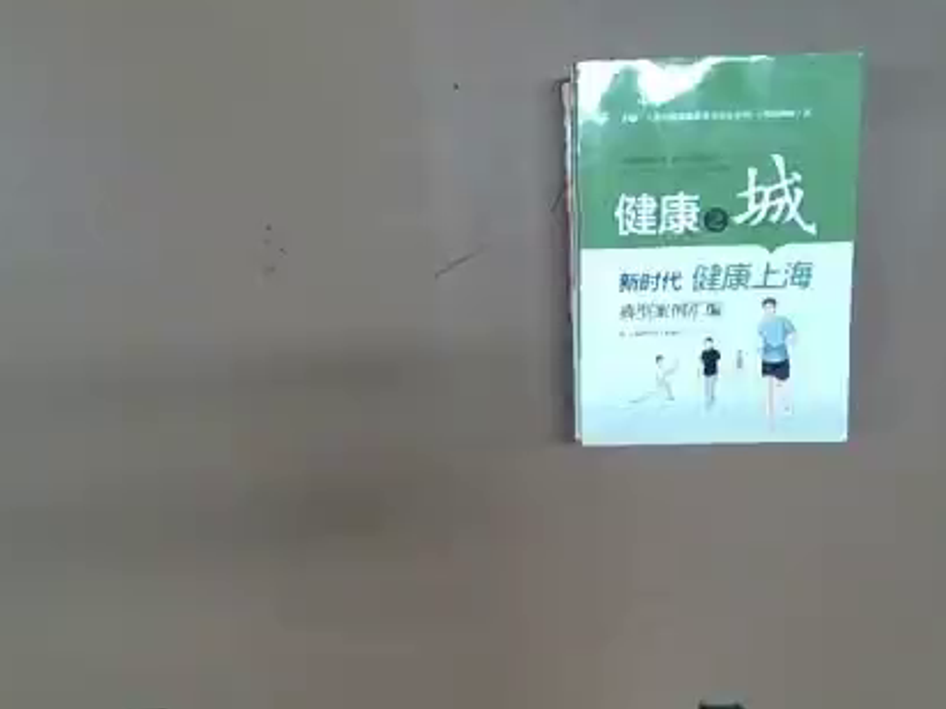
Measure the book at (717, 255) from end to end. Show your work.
Real size ≈ 23.9 cm
Edges: (713, 58), (721, 443)
Size in the image = √((721 − 713)² + (443 − 58)²) = 385 px
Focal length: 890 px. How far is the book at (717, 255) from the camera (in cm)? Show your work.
Depth = focal length × real size ÷ size in the image = 890 × 23.9 ÷ 385 = 55.2 cm
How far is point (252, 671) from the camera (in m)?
0.667
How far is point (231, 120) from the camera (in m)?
0.589
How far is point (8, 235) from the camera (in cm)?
60.6
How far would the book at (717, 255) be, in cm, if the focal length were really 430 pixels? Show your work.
Depth = focal length × real size ÷ size in the image = 430 × 23.9 ÷ 385 = 26.7 cm
